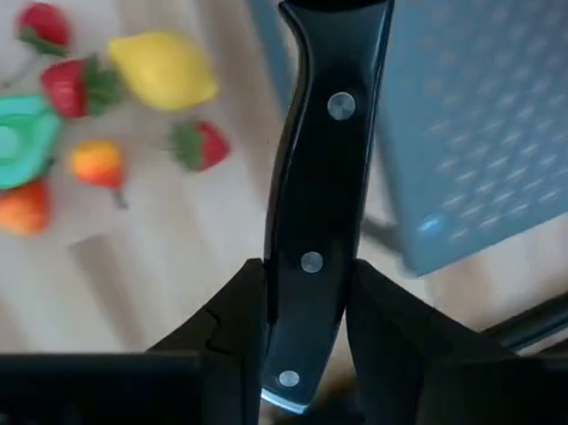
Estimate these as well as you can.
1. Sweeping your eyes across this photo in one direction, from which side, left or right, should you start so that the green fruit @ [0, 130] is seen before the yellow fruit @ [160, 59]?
Left.
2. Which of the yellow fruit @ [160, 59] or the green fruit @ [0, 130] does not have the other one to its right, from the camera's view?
The yellow fruit.
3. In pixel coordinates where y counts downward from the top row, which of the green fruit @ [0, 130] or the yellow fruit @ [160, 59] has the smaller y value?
The yellow fruit.
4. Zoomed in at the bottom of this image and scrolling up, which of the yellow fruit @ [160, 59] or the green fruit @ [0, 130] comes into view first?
The green fruit.
